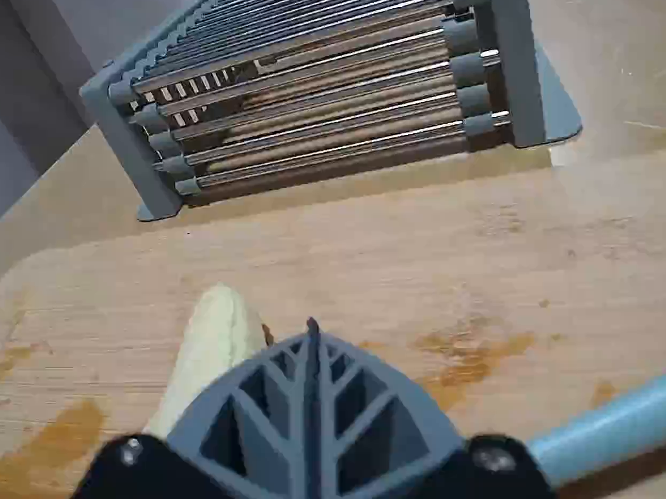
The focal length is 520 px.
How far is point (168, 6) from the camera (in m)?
2.48
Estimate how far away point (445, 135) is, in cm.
26.1
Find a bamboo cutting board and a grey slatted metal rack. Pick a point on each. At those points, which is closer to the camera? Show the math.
Bamboo cutting board: at (534, 295), depth ~ 15.8 cm
Grey slatted metal rack: at (392, 45), depth ~ 23.7 cm
Comparison: 15.8 < 23.7
Closer: bamboo cutting board
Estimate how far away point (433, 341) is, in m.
0.16
